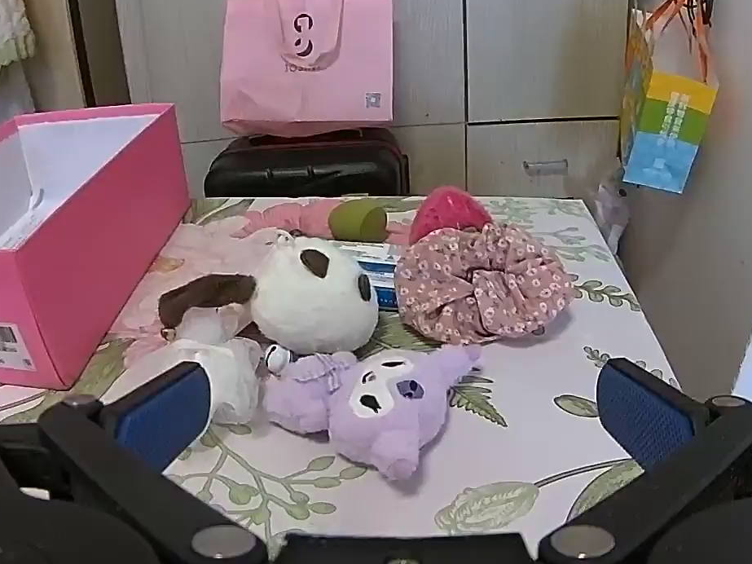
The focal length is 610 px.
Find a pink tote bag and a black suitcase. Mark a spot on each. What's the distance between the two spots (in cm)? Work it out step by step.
Pink tote bag: pixel (308, 58), depth ≈ 103.5 cm
Black suitcase: pixel (349, 161), depth ≈ 104.1 cm
Difference across the image ≈ 19.9 cm
Depth difference = 104.1 - 103.5 = 0.6 cm
Distance = sqrt(difference across the image^2 + depth difference^2) = sqrt(19.9^2 + 0.6^2) = 19.9 cm
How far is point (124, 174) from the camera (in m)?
0.437
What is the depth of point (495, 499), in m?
0.280
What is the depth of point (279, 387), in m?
0.322
